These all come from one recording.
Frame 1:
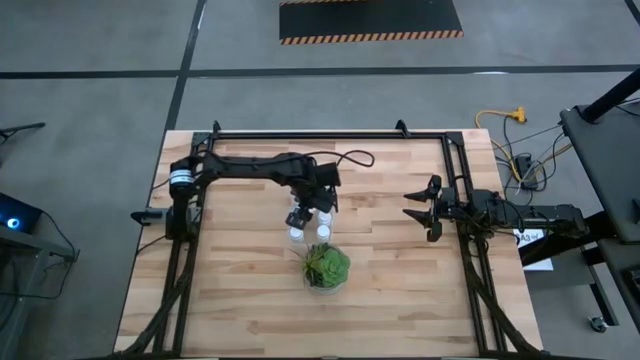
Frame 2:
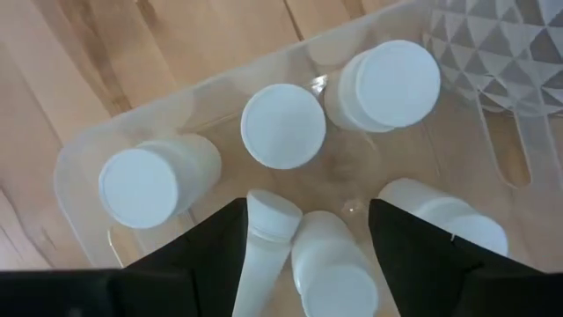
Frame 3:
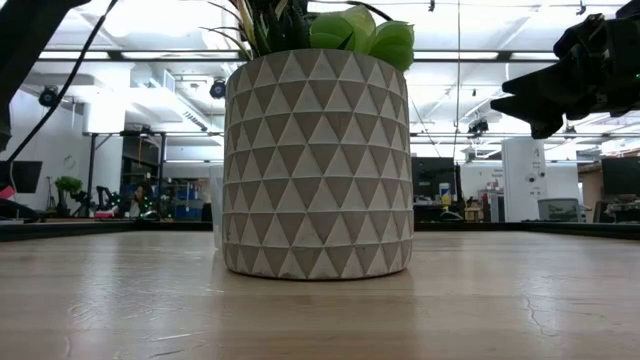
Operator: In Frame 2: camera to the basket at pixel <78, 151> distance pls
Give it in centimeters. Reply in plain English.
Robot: Roughly 19.5cm.
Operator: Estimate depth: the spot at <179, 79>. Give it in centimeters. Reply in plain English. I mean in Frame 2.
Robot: The spot at <179, 79> sits about 19.1cm away.
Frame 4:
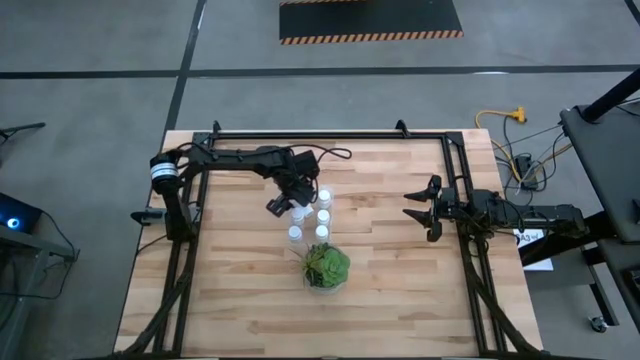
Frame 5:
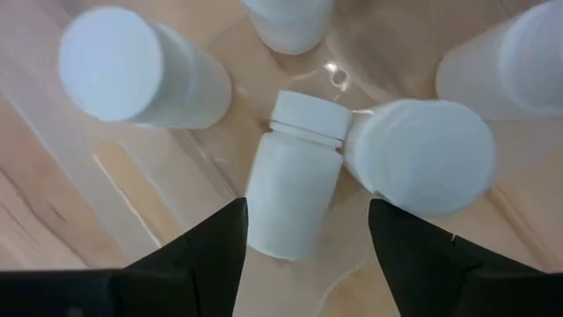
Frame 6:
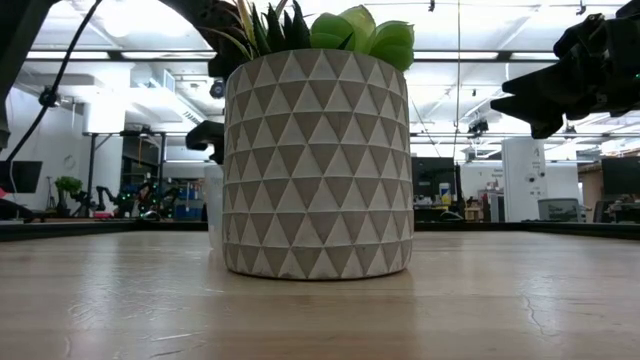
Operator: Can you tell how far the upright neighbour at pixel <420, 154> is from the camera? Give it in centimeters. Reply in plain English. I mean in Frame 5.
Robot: Somewhere near 8.0cm.
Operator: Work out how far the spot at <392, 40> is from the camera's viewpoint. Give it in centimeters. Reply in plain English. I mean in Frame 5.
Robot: About 15.3cm from the camera.
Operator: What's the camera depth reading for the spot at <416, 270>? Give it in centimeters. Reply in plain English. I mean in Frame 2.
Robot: Its depth is about 7.5cm.
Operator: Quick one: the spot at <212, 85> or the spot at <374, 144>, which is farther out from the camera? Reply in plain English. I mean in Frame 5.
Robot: The spot at <212, 85> is further.
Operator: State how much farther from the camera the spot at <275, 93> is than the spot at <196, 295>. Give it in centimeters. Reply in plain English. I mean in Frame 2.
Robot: The spot at <275, 93> is farther by 5.7cm.
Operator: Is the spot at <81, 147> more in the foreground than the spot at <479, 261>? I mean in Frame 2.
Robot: no
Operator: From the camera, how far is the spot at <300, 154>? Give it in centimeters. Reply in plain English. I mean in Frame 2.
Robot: Around 12.0cm.
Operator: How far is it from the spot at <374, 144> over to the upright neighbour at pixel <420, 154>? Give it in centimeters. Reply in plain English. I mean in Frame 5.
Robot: ~1.3cm
